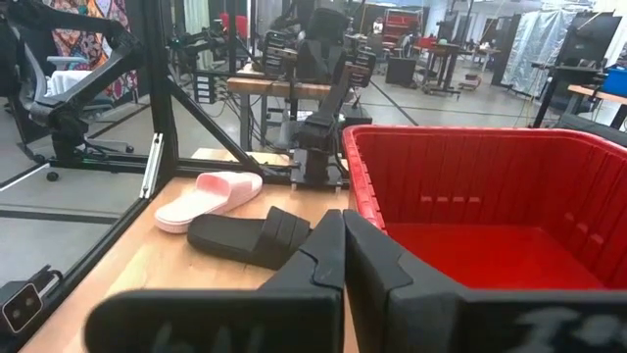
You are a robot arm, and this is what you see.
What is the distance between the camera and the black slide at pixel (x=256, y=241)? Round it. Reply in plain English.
Depth: 53 cm.

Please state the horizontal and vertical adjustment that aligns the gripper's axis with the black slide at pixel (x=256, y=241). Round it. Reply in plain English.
11 cm to the left and 23 cm down should do it.

